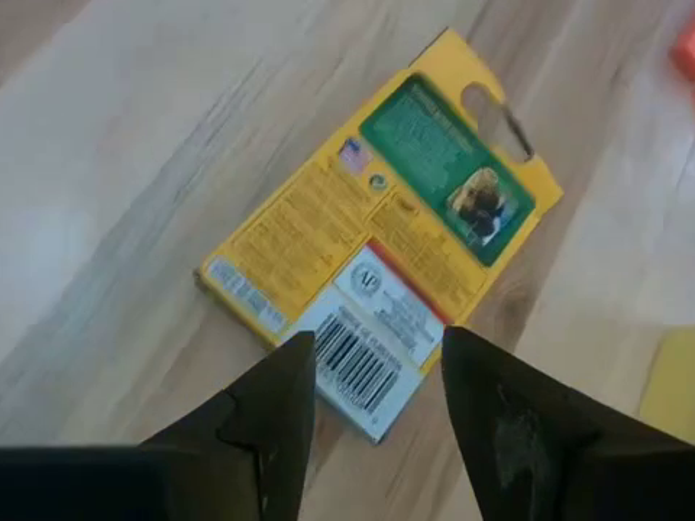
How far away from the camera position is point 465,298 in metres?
0.152

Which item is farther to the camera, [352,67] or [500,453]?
[352,67]

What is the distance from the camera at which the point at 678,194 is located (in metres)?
0.215

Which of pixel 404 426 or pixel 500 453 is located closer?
pixel 500 453

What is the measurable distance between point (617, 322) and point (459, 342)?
125mm

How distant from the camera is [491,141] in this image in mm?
164

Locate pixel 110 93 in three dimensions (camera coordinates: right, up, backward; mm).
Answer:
(-66, 47, -130)

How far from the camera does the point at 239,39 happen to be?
147 mm

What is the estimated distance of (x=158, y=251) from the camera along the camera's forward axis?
12.9 cm

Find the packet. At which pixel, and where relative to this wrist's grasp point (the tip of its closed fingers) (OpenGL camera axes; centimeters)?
(381, 261), offset (0.1, 2.0, -3.3)

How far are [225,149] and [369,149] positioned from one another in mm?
44

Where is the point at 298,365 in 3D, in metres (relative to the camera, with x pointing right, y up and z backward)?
(-0.009, -0.019, -0.084)

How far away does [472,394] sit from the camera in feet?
0.287

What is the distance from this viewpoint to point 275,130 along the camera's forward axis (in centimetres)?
14.7

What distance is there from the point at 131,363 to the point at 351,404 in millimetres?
61

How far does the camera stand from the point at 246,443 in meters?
0.057

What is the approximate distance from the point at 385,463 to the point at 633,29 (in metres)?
0.224
